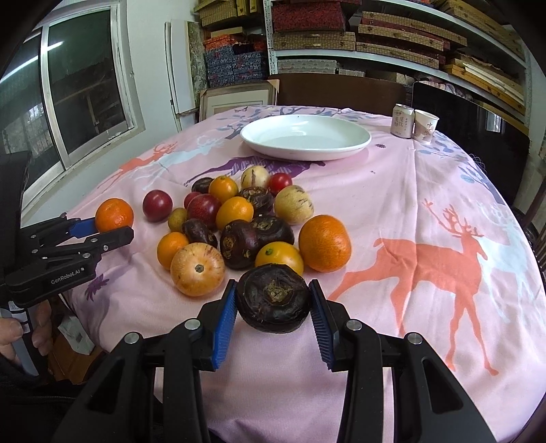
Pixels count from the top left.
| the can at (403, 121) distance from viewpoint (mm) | 419 |
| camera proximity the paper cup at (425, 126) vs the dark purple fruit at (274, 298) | dark purple fruit |
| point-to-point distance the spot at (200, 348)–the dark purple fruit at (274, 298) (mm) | 49 |
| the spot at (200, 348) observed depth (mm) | 63 |
